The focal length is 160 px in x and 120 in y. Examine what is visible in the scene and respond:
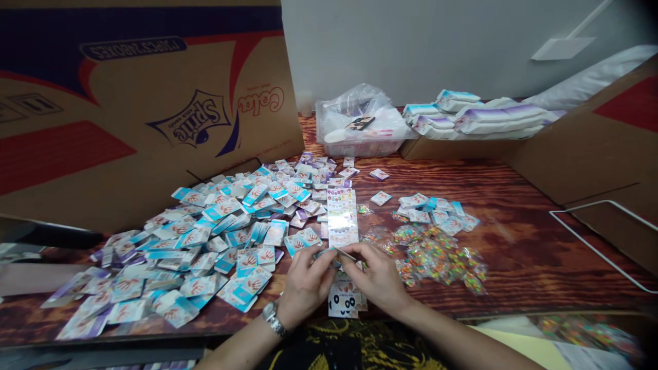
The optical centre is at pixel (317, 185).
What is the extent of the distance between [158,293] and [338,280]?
40.5cm

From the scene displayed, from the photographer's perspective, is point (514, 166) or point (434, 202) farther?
point (514, 166)

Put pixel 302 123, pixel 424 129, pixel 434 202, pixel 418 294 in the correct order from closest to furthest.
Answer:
pixel 418 294
pixel 434 202
pixel 424 129
pixel 302 123

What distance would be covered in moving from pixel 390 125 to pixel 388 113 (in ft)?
0.40

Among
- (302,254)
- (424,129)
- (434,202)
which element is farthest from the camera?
(424,129)

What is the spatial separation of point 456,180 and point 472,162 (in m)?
0.16

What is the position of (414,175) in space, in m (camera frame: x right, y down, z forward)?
(0.367, -0.051, 0.610)

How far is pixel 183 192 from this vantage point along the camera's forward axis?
0.44 metres

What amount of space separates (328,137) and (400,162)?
0.35m

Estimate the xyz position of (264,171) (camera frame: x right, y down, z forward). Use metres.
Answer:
(-0.178, -0.061, 0.536)

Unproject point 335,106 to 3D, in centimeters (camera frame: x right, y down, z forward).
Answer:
(7.6, -46.9, 72.0)

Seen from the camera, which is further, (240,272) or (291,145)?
(291,145)

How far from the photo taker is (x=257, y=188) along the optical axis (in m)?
0.42

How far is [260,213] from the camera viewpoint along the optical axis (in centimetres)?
43.7

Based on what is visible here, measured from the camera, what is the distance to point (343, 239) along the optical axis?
0.40 meters

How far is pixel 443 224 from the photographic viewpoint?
1.445 ft

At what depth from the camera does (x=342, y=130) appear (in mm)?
498

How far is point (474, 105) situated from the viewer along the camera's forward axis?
0.57 meters

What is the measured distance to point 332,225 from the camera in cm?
43.0

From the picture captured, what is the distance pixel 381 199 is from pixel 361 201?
0.06 m

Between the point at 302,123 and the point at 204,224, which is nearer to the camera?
the point at 204,224

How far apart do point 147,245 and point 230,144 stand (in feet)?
1.25

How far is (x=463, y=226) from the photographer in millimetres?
434
